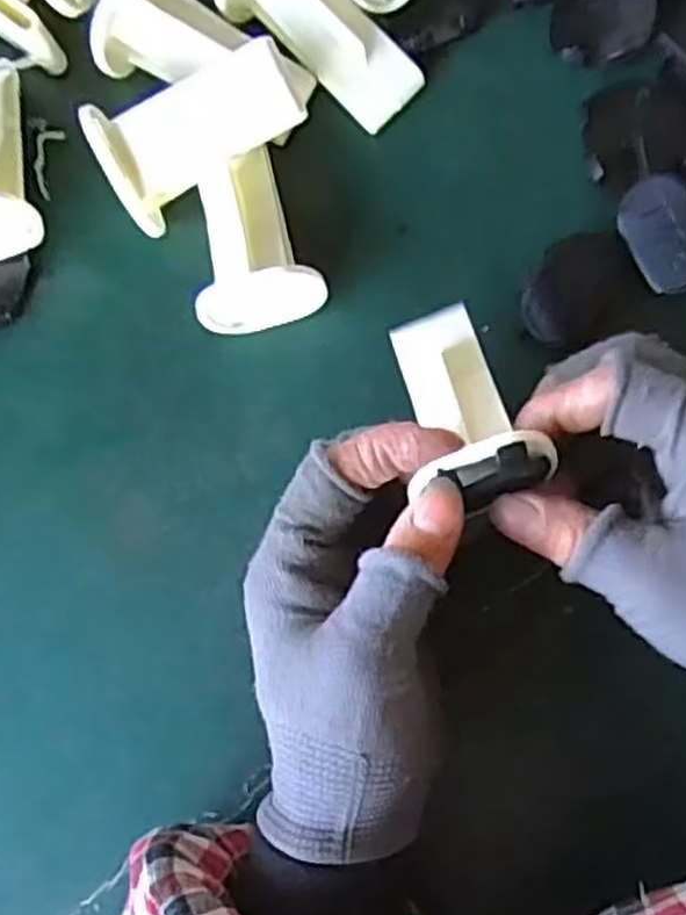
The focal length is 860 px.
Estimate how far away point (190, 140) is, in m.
0.313
